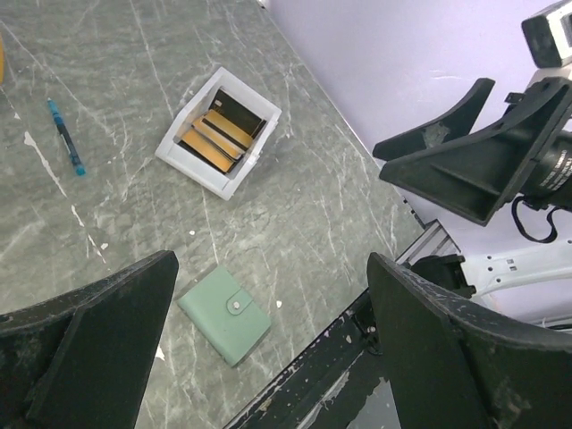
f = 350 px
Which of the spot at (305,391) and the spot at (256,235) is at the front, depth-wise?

Looking at the spot at (305,391) and the spot at (256,235), what sits nearer the lens is the spot at (305,391).

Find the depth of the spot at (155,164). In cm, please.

The distance from the camera to the spot at (155,164) is 50 centimetres.

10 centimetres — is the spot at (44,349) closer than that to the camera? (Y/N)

Y

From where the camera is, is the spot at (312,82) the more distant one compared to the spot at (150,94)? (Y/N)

Y

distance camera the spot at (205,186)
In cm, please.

From the viewpoint of this photo, the spot at (205,186) is 50 centimetres away.

